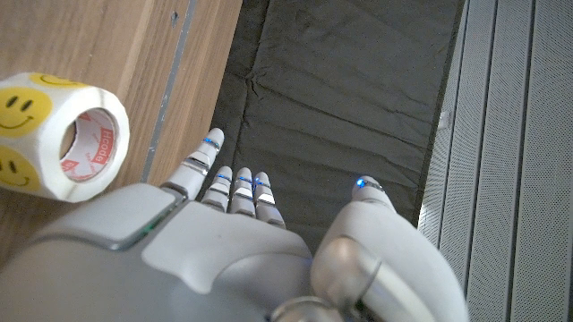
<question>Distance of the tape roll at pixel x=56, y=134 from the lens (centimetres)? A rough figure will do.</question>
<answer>about 10 cm</answer>
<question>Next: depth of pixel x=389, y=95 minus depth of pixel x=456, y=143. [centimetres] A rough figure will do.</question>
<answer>about -72 cm</answer>
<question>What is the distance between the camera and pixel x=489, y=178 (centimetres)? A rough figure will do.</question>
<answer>about 126 cm</answer>
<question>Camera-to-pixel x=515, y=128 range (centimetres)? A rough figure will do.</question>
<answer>about 118 cm</answer>
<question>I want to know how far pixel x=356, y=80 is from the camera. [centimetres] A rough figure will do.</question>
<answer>about 75 cm</answer>
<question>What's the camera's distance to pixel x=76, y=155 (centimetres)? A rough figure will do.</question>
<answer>about 14 cm</answer>
